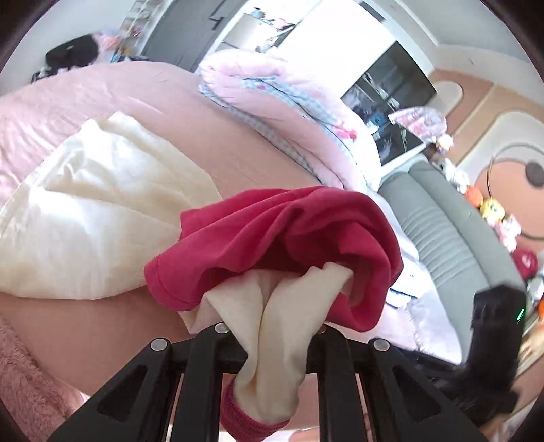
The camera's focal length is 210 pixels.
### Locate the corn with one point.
No corn in view

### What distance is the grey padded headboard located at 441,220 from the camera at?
~41.7 in

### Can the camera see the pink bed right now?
Yes

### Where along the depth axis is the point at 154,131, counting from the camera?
~15.0 in

